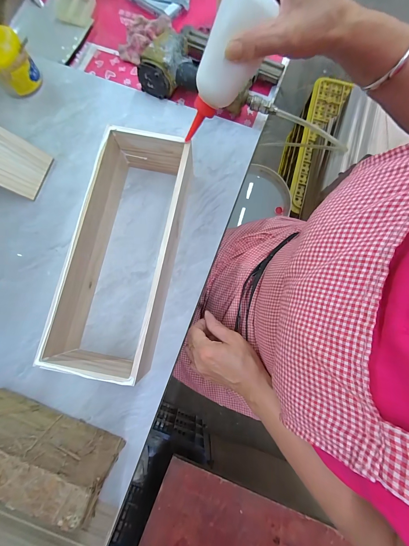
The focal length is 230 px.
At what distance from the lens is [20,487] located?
0.804ft

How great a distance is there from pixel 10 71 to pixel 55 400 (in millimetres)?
549

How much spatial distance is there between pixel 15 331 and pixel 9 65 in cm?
44.2

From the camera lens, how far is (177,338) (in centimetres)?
36.9

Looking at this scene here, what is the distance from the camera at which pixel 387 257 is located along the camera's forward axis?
0.15 m

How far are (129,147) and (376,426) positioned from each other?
433 mm

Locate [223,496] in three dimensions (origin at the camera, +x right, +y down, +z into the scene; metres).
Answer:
(0.044, 0.520, 0.546)

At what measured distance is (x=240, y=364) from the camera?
0.31 meters

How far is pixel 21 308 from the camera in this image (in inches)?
15.16

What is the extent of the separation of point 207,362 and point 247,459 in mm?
704

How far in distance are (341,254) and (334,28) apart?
22.8cm

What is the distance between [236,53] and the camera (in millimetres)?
236

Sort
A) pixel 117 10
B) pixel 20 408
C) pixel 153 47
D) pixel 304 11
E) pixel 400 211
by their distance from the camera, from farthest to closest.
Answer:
1. pixel 117 10
2. pixel 153 47
3. pixel 20 408
4. pixel 304 11
5. pixel 400 211

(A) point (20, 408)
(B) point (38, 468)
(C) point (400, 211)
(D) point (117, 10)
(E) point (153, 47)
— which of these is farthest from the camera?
(D) point (117, 10)

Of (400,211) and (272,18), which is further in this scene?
(272,18)

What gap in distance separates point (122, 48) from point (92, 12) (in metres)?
0.13

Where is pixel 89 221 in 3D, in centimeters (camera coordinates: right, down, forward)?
(-17.8, -7.9, 36.1)

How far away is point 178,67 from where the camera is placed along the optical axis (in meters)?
0.42

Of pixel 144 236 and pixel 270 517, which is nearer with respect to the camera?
pixel 144 236

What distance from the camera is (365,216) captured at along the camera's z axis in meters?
0.18

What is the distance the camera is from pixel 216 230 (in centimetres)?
41.0

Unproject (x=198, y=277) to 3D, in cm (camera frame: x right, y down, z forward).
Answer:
(-1.0, 0.7, 38.9)

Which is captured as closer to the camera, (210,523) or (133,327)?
(133,327)
